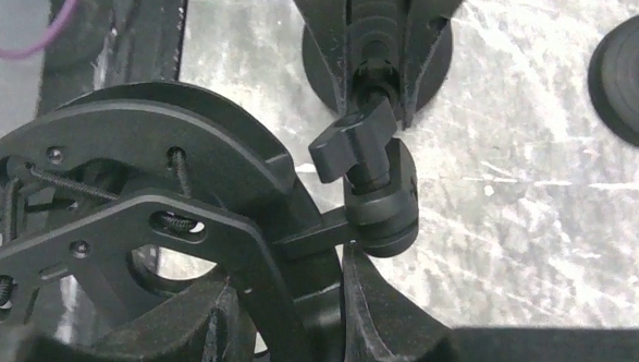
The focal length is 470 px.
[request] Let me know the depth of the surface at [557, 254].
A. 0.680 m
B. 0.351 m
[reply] B. 0.351 m
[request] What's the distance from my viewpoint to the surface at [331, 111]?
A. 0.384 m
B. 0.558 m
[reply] A. 0.384 m
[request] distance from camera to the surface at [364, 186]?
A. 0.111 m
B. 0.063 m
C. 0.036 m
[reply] A. 0.111 m
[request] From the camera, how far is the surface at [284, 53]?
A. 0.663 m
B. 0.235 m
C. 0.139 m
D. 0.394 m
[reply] D. 0.394 m
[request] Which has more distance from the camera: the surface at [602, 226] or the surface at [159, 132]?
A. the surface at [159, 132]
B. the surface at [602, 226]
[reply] B. the surface at [602, 226]
